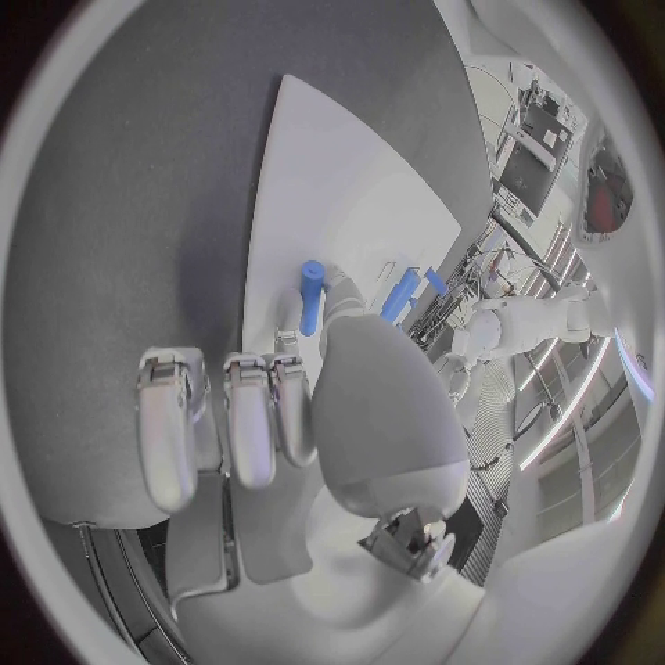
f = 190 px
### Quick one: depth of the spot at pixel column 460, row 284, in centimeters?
roughly 65.5 centimeters

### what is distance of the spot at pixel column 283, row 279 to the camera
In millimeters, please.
roughly 112 millimeters

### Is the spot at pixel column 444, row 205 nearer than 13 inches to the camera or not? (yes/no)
yes

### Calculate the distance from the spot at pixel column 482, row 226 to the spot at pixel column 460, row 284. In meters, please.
roughly 0.231 meters

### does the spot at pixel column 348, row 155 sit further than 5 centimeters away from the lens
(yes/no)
yes

